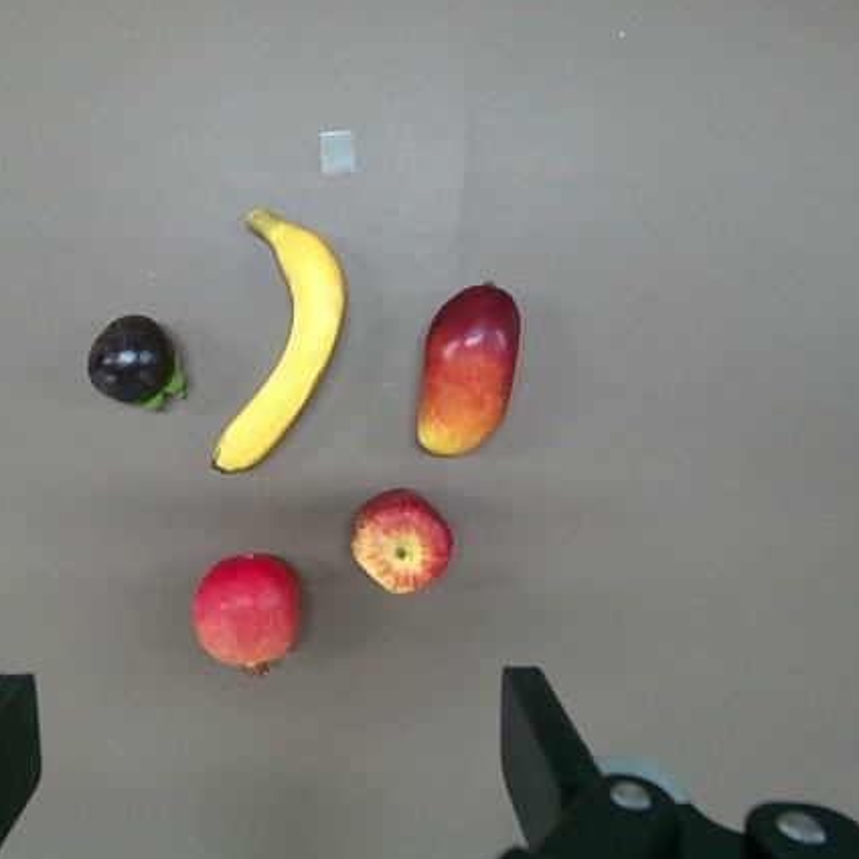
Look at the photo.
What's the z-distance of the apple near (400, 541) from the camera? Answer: Roughly 53 cm
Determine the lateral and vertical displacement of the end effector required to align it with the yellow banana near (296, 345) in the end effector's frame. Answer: 1 cm to the left, then 6 cm up
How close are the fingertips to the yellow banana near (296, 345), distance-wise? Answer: Roughly 40 cm
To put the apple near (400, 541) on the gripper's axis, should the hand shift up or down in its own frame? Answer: Down
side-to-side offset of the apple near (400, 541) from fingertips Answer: 6 cm to the right
